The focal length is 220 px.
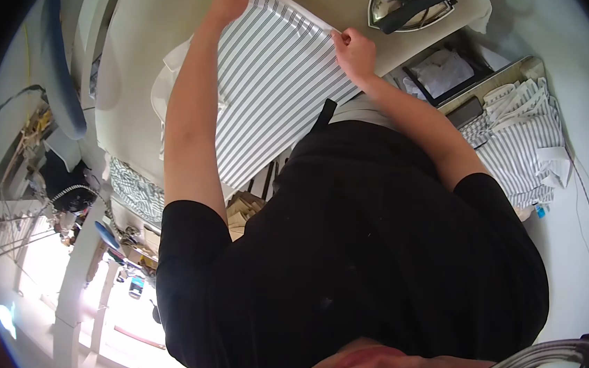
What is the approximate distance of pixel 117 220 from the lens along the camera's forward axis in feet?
4.759

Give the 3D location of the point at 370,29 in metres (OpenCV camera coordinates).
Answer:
(0.158, -0.336, 0.354)

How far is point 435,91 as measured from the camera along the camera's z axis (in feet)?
2.841

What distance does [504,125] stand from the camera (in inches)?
16.43

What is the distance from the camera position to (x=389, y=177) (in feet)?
1.284

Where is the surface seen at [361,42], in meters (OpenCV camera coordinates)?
(0.131, -0.289, 0.350)

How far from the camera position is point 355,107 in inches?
19.23

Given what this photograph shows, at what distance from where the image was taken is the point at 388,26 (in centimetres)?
28.4

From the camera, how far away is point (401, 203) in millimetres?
406

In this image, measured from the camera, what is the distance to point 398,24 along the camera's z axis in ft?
0.899

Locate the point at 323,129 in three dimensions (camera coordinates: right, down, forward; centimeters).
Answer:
(5.4, -10.2, 39.3)

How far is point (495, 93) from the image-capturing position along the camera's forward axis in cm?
41.4
